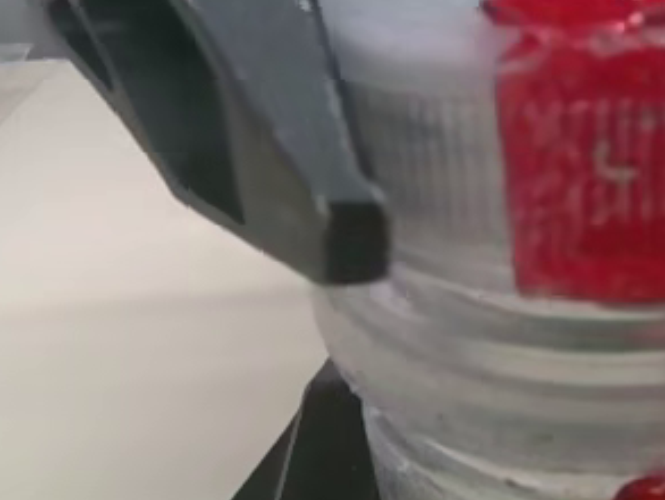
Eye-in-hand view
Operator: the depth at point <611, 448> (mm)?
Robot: 51 mm from the camera.
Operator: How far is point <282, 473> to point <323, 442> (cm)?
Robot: Just about 0.4 cm.
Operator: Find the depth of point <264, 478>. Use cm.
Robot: Its depth is about 6.7 cm.
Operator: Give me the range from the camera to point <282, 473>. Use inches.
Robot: Estimated at 2.6 in.
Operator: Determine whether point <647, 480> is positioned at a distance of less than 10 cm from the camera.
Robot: Yes
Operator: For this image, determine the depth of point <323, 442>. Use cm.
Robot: 6.7 cm from the camera.
